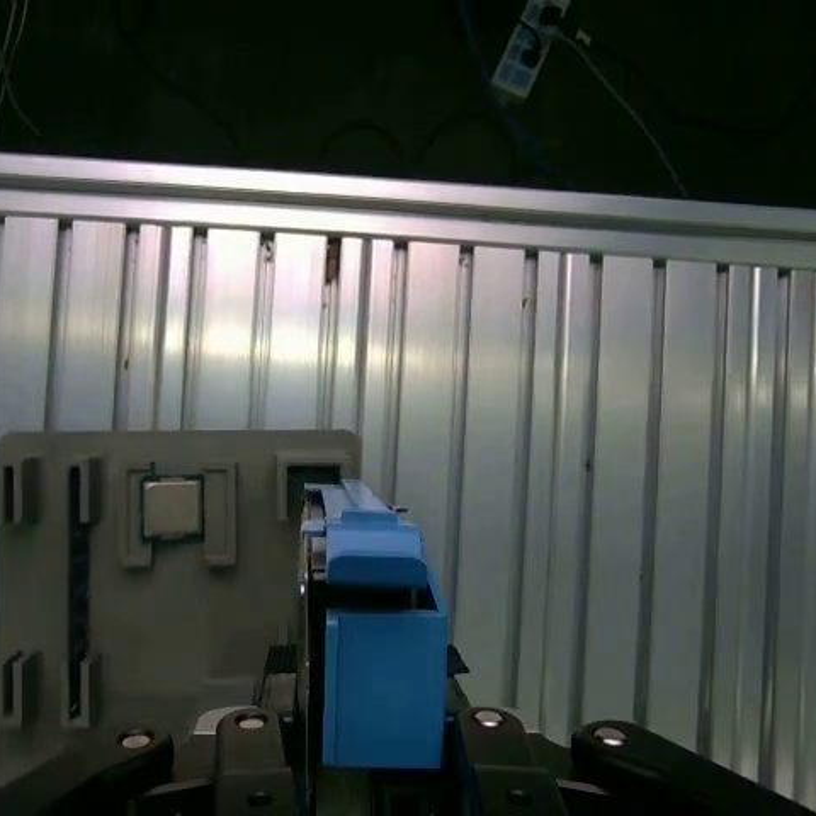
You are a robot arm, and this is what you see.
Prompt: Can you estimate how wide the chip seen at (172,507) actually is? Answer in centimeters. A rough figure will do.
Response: 3 centimeters

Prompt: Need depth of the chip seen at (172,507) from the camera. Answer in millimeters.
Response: 377 millimeters

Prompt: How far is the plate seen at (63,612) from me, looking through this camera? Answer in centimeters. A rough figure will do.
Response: 38 centimeters

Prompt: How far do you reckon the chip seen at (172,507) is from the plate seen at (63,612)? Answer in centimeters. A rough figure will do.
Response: 9 centimeters

